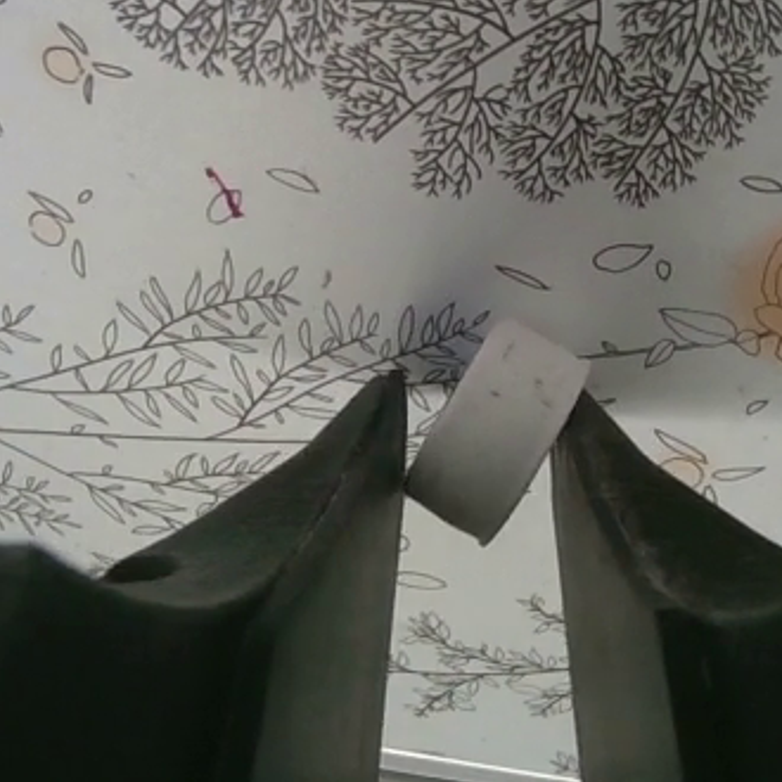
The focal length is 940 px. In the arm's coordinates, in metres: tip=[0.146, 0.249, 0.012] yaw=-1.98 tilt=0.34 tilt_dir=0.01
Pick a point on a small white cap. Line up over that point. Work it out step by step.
Small white cap: pixel (503, 380)
Where the gripper would land: (477, 400)
Error right in the image ~ 0.006 m
Error up in the image ~ 0.014 m
Image right, in the arm's axes = (cos(yaw), sin(yaw)) = (cos(-1.98), sin(-1.98)) = (-0.398, -0.917)
Image up, in the arm's axes = (-sin(yaw), cos(yaw)) = (0.917, -0.398)
Move = error right * image right + error up * image up = 0.006 * (-0.398, -0.917) + 0.014 * (0.917, -0.398) = (0.010, -0.011) m
Goal = tip + move = (0.146, 0.249) + (0.010, -0.011) = (0.156, 0.238) m
Distance to move = sqrt(0.010**2 + (-0.011)**2) = 0.015 m
Lined up before the move (within 0.02 m)? 0.015 < 0.02, so yes
